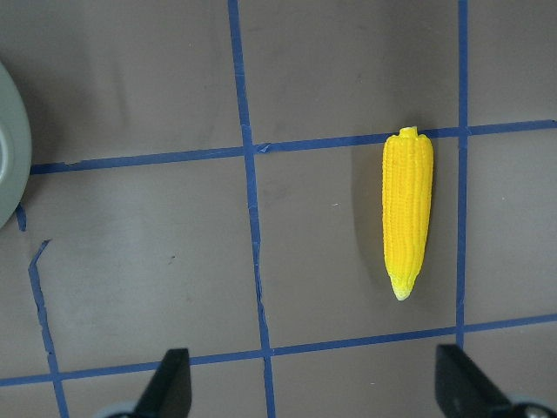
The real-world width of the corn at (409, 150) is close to 5 cm.
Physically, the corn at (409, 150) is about 18 cm in length.
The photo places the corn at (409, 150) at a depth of 40 cm.
